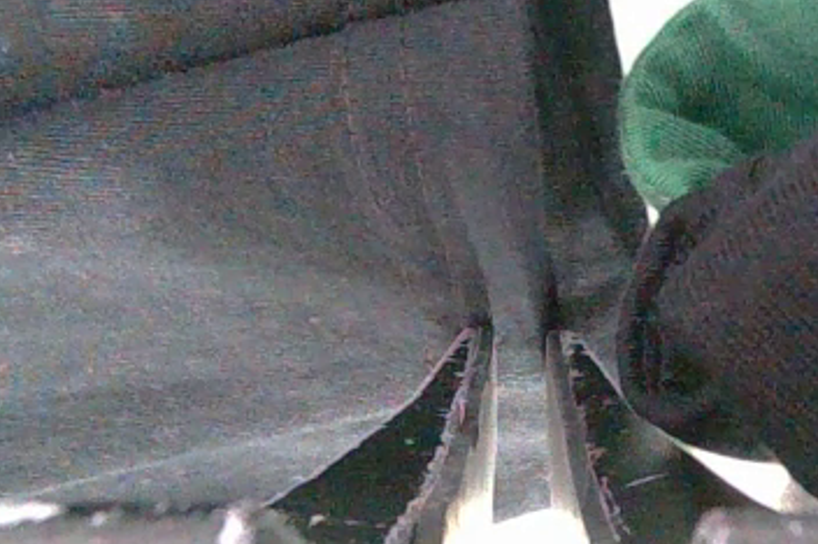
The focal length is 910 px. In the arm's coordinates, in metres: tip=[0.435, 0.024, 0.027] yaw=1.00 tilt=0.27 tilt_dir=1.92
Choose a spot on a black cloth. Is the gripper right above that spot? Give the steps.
Black cloth: pixel (145, 256)
Where the gripper would land: (519, 341)
Error right in the image ≈ -0.051 m
Error up in the image ≈ 0.031 m
Image right, in the arm's axes = (cos(yaw), sin(yaw)) = (cos(1.00), sin(1.00)) = (0.540, 0.841)
Image up, in the arm's axes = (-sin(yaw), cos(yaw)) = (-0.841, 0.540)
Move = error right * image right + error up * image up = -0.051 * (0.540, 0.841) + 0.031 * (-0.841, 0.540) = (-0.054, -0.026) m
Goal = tip + move = (0.435, 0.024) + (-0.054, -0.026) = (0.381, -0.002) m
Length of the move = sqrt((-0.054)^2 + (-0.026)^2) = 0.060 m
Lined up (within 0.02 m)? 0.060 >= 0.02, so no
